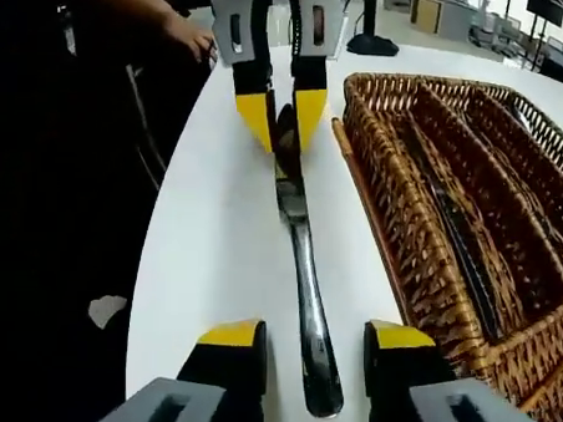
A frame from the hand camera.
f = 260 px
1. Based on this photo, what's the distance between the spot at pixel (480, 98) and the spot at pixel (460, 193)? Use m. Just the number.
0.149
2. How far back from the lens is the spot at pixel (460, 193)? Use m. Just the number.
0.178
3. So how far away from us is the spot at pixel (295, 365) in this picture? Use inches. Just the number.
4.7
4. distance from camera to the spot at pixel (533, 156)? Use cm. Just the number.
15.9
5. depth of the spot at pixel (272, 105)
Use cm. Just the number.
16.4
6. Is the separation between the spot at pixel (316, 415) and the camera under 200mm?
Yes
